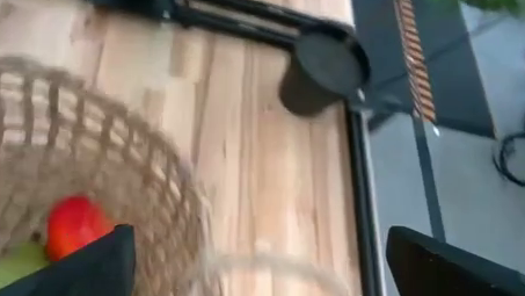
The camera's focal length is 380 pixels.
the thin loop handle at pixel (293, 268) axial distance ahead of gripper: 327 mm
Vertical gripper aim correction toward the thin loop handle at pixel (293, 268) (wrist cam): down
sideways offset of the thin loop handle at pixel (293, 268) from fingertips: right: 71 mm
